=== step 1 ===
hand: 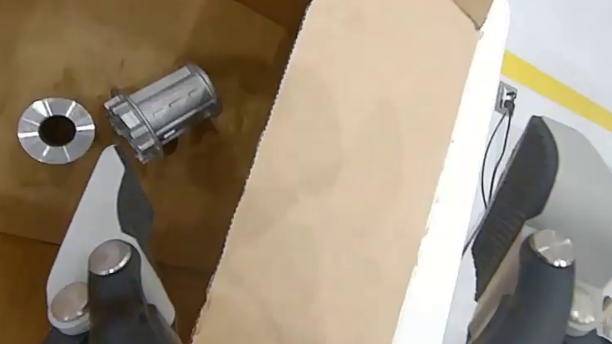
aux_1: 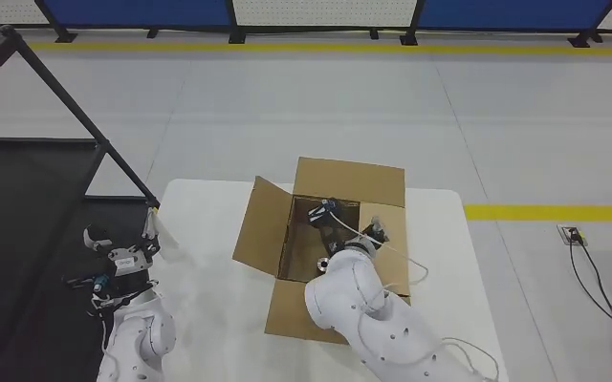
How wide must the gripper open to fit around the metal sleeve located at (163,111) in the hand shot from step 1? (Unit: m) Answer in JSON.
{"estimate_m": 0.04}

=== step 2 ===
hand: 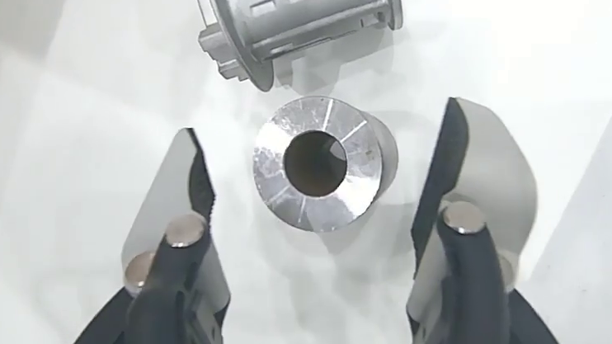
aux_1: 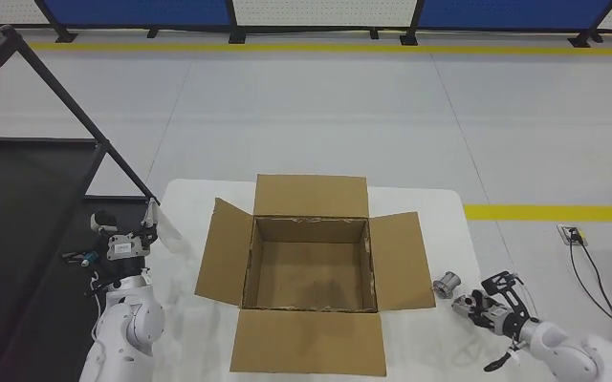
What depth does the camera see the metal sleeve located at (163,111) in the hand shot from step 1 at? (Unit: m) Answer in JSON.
{"estimate_m": 0.27}

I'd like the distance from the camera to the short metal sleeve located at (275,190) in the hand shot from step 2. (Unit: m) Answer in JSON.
{"estimate_m": 0.12}

